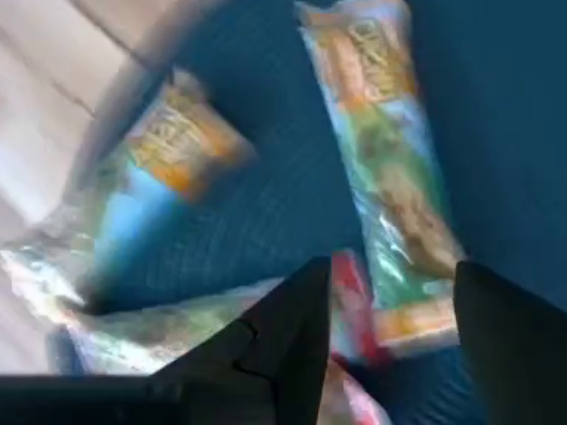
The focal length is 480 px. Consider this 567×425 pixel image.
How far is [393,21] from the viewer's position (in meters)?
0.195

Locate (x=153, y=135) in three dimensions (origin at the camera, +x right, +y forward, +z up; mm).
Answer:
(-56, 223, 34)

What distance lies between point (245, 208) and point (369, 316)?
74 mm

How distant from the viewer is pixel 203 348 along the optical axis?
6.9 centimetres

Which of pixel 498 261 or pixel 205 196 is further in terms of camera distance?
pixel 205 196

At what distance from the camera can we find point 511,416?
74 mm

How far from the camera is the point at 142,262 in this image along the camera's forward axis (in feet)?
0.767

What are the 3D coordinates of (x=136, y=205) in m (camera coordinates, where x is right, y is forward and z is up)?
(-0.062, 0.218, 0.003)

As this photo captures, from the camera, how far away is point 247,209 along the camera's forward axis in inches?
8.75

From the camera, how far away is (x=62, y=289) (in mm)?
234

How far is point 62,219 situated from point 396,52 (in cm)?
17.2

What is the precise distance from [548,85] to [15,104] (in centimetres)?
25.4

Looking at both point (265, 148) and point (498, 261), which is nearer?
point (498, 261)

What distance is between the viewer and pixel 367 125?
19.3cm

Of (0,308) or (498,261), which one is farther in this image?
(0,308)

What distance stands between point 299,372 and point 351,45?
15.9cm

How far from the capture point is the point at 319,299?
84 mm

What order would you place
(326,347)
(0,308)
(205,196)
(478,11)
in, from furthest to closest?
(0,308) > (205,196) > (478,11) > (326,347)

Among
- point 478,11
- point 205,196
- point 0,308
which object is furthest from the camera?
point 0,308

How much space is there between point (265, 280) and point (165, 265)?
4.9 centimetres

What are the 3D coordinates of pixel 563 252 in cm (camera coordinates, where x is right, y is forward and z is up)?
(11.5, 18.2, -1.7)

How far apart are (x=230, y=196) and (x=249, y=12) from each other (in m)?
0.084

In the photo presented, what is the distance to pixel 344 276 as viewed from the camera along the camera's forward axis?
203 millimetres
